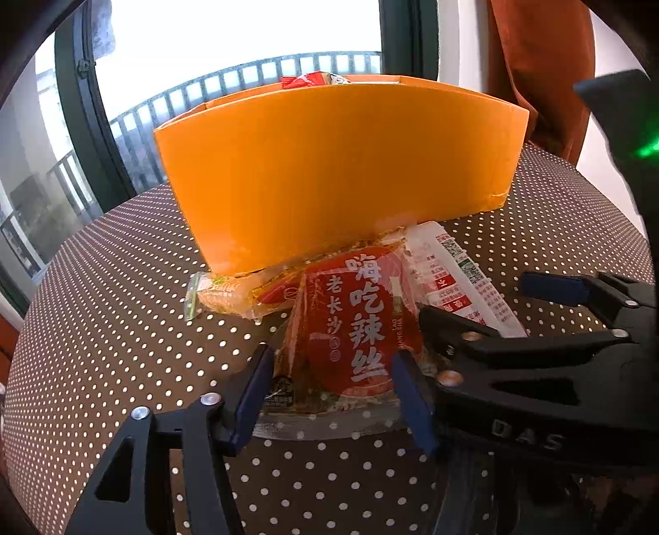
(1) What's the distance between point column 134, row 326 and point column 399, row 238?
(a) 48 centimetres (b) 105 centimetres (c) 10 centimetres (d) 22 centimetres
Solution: (d)
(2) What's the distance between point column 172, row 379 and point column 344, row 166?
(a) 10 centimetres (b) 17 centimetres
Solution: (b)
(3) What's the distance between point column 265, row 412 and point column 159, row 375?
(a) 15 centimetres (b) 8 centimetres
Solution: (b)
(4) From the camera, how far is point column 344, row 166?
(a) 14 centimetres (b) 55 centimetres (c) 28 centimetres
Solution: (a)
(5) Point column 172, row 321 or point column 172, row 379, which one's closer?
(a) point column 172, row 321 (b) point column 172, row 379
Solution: (b)
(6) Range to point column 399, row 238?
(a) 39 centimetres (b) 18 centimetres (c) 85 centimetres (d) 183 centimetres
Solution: (b)
